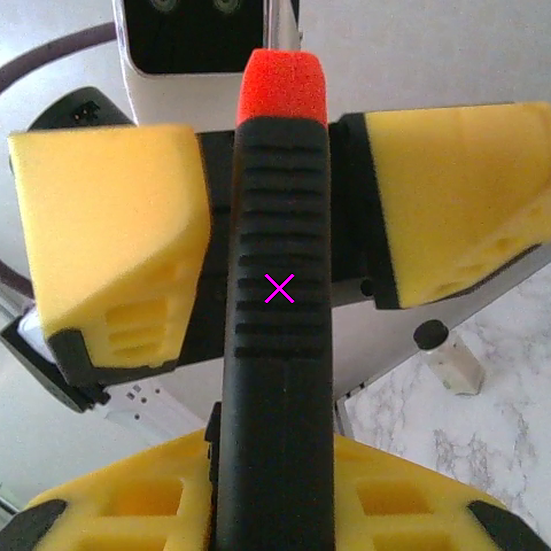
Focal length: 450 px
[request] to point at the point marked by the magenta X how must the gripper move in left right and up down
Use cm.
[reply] right 0.1 / up 4.4
